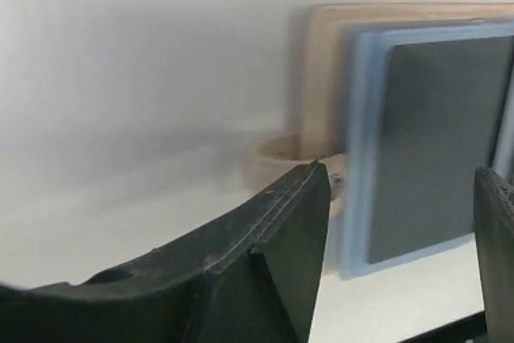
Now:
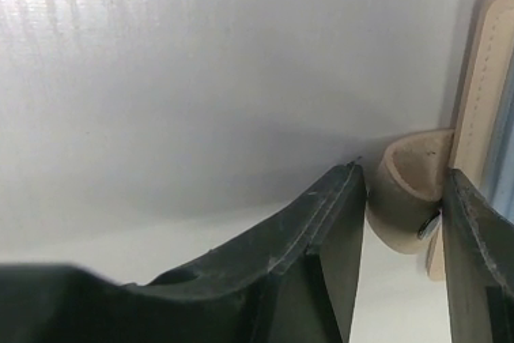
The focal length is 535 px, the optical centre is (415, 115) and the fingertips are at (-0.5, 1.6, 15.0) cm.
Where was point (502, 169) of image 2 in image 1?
[347, 163]
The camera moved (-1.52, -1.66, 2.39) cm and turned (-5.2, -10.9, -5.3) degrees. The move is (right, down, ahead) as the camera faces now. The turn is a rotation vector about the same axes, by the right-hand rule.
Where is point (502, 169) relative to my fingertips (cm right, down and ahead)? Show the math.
Match in image 1: (347, 163)
Lens distortion: small
Without the rotation = (347, 163) rotated by (5.2, 10.9, 5.3) degrees = (447, 112)
Parallax in y = 112 - 169 = -57 px
Pixels from centre = 112 - 115 = -3 px
Depth = (focal length * move down - pixels from centre * move ahead) / parallax = (535 * (-1.66) - (-3) * 2.39) / (-57) = (-888.1 - (-7.17)) / (-57) = -880.93 / (-57) = 15.5 cm
Right of the camera = (x - centre x) * depth / focal length = (502 - 415) * 15.5 / 535 = 2.5 cm
Down from the camera = (y - centre y) * depth / focal length = (169 - 115) * 15.5 / 535 = 1.6 cm
Offset = (right, down, depth) - fingertips = (2.5, 1.6, 15.5) - (-0.5, 1.6, 15.0) = (3.0, 0.0, 0.5) cm
Would the fingertips close on that exact spot? maybe
